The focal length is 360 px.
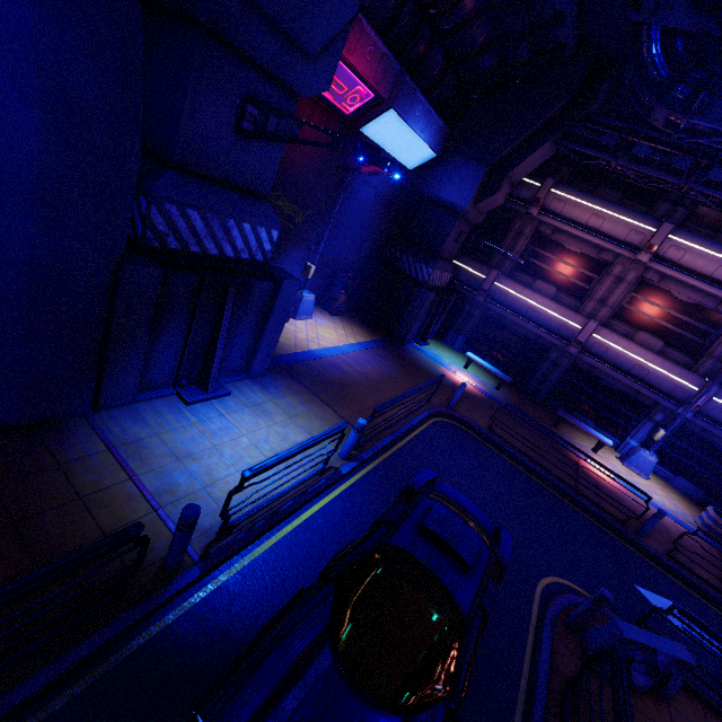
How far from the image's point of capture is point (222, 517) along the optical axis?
5133mm

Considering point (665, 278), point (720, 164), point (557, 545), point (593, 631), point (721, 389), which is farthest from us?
point (665, 278)

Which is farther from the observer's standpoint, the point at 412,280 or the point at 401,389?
the point at 412,280

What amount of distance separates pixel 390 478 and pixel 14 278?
7522 millimetres

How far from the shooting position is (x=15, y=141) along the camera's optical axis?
152 inches

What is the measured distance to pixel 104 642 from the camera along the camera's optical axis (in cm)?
386

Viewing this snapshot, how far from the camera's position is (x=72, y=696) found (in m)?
3.57

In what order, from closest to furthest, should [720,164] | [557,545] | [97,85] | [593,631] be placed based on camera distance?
[97,85] → [593,631] → [557,545] → [720,164]

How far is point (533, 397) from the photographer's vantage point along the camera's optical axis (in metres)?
18.9

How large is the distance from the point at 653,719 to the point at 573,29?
58.1ft

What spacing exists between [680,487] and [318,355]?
57.1ft

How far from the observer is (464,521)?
5637mm

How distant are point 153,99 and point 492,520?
432 inches

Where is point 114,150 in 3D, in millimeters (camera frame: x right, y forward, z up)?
(-3049, 4465, 2602)

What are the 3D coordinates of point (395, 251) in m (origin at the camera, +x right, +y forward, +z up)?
(1.65, 17.33, 5.28)

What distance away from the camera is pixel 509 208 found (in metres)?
18.5

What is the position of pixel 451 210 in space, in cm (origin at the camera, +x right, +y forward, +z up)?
(404, 1605, 669)

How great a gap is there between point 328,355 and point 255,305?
4646 mm

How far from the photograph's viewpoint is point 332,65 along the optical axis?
6.81 m

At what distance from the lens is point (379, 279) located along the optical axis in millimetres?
17547

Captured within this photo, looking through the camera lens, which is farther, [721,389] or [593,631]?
[721,389]

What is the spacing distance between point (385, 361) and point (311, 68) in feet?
31.7

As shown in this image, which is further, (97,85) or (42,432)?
(42,432)
